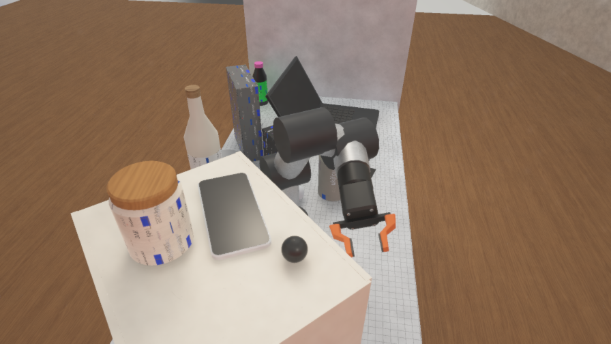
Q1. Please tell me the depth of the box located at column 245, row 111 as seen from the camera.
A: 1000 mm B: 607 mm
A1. A

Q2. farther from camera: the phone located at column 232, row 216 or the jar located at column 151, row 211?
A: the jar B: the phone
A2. B

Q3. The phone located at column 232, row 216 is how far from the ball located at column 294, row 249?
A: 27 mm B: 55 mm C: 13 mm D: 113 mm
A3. D

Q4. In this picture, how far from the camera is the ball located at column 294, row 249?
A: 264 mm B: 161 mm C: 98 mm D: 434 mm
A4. D

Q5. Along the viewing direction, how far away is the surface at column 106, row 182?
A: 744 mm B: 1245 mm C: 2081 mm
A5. C

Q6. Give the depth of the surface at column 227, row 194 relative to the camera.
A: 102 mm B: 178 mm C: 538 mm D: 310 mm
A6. C

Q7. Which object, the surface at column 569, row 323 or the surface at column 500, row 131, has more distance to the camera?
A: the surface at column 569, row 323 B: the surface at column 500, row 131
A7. B

